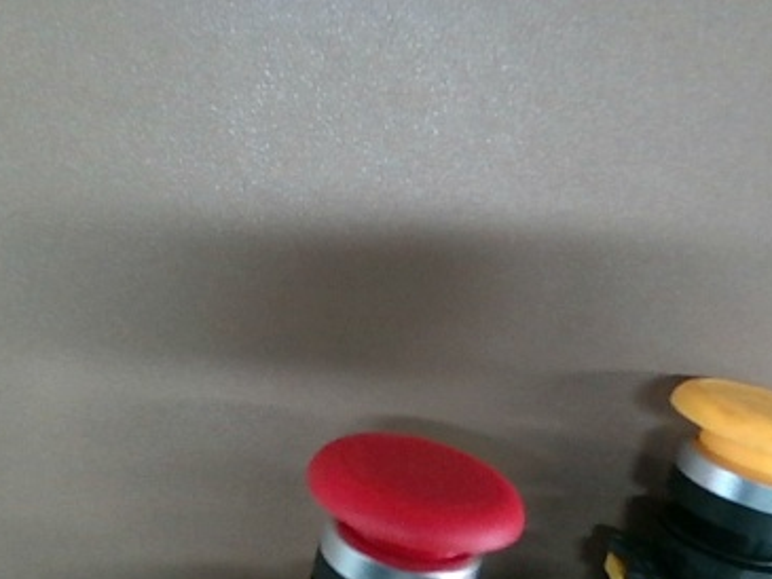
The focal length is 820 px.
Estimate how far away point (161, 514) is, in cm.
18.8
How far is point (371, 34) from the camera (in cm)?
16.7
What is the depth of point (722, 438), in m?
0.163
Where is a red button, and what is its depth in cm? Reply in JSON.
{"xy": [419, 506], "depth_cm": 13.6}
